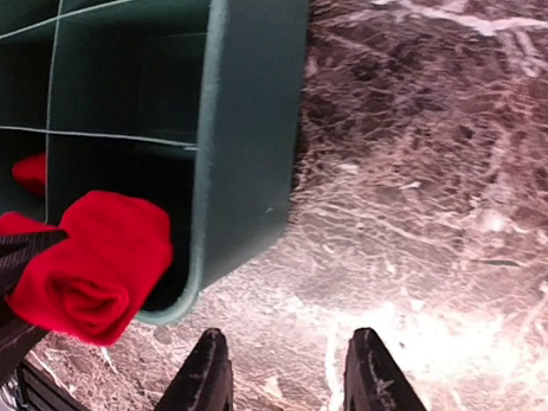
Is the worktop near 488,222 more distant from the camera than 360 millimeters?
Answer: no
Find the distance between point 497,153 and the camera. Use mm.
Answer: The depth is 152 millimeters.
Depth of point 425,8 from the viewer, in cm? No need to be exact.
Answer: 16 centimeters or so.
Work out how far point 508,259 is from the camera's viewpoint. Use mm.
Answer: Approximately 154 millimeters.
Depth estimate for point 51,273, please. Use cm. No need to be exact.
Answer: Somewhere near 11 centimeters.
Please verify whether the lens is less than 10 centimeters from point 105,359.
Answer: no
